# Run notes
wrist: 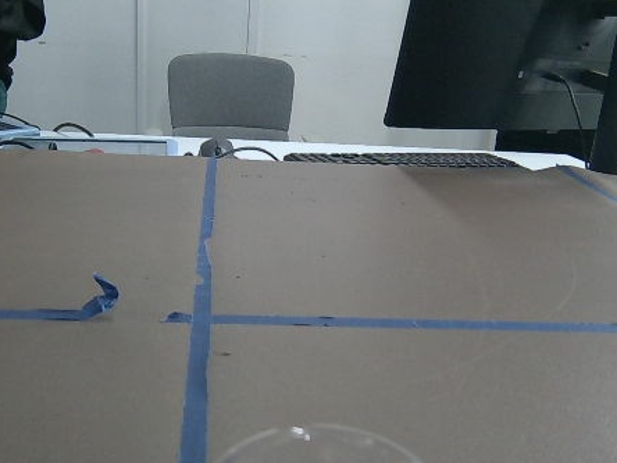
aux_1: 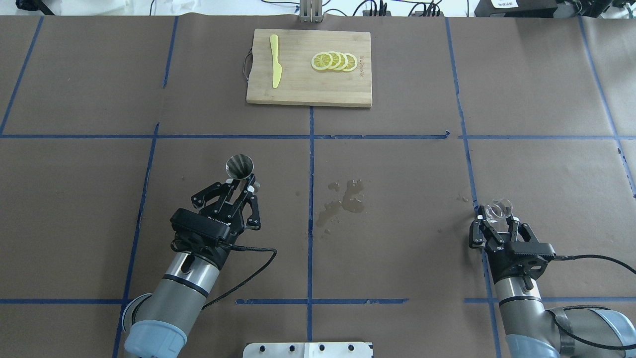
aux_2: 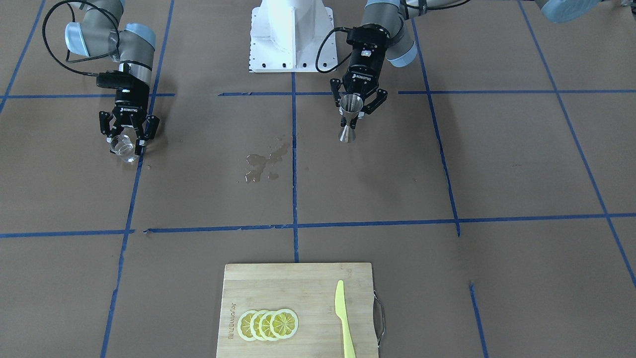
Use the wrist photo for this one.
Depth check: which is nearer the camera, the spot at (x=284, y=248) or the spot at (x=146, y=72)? spot at (x=284, y=248)
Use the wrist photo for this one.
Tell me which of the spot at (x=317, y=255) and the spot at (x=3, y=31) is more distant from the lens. spot at (x=3, y=31)
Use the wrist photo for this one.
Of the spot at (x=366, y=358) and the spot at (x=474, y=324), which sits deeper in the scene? spot at (x=474, y=324)
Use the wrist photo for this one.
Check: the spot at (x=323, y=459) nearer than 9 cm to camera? no
